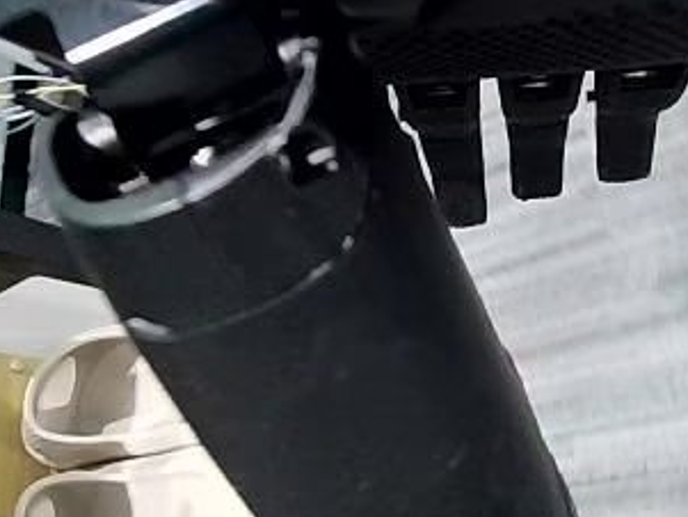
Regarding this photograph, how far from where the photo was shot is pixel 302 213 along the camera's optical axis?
0.218ft

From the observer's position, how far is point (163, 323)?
0.235 feet

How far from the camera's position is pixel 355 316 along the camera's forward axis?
7.4 cm

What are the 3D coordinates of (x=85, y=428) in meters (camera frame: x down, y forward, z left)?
(0.121, 0.516, 0.179)

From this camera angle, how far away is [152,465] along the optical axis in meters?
0.477

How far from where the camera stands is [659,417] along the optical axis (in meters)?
0.593

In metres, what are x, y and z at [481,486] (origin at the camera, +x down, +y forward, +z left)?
(0.031, 0.091, -0.019)

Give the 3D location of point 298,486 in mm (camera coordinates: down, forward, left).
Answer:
(28, 85, 5)

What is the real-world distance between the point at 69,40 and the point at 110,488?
48.2 centimetres

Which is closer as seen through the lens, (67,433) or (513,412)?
(513,412)

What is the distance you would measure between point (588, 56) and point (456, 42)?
15 mm

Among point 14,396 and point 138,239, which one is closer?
point 138,239

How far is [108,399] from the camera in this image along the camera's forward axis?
0.517 m

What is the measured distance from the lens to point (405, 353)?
0.259ft

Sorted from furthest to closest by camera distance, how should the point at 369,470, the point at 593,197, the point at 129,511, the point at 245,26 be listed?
the point at 593,197 > the point at 129,511 > the point at 369,470 > the point at 245,26

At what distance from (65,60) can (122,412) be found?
0.476 meters

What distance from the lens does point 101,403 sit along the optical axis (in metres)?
0.519

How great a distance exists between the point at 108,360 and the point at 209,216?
496mm

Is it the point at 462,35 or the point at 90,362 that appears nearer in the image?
the point at 462,35

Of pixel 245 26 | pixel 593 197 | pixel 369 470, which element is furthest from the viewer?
pixel 593 197

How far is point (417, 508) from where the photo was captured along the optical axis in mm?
88

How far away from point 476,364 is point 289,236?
0.109ft

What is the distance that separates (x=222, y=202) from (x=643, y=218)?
661mm
